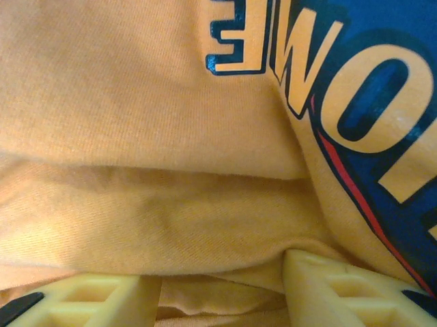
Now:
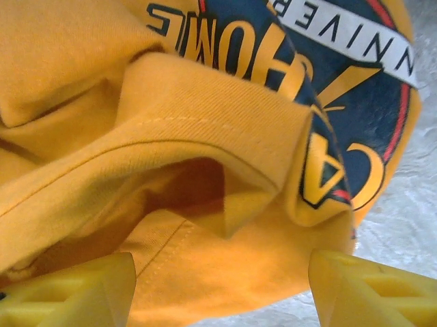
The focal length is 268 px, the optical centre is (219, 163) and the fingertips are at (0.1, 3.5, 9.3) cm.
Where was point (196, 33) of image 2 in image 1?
[286, 27]
